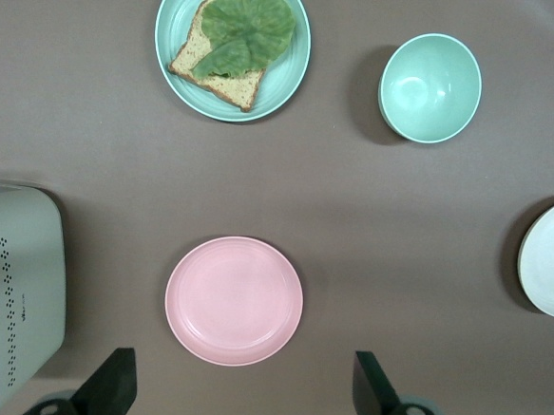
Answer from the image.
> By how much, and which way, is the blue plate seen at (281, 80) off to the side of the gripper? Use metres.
It comes to 0.027 m to the right.
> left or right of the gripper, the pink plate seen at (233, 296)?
Left for the pink plate seen at (233, 296).
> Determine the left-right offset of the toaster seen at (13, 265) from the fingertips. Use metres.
Around 0.264 m to the left.
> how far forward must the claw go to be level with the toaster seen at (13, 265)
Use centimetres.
Roughly 22.8 cm.
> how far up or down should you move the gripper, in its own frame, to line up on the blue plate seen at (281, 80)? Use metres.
Move the gripper 0.236 m up.
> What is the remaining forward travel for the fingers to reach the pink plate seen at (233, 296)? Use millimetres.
386 mm in the pointing direction.
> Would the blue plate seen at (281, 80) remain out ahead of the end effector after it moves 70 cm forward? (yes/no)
No.
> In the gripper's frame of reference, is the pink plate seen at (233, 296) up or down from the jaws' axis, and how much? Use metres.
Go 0.069 m down.
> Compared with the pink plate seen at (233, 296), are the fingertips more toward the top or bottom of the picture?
The fingertips are nearer the bottom of the picture than the pink plate seen at (233, 296).
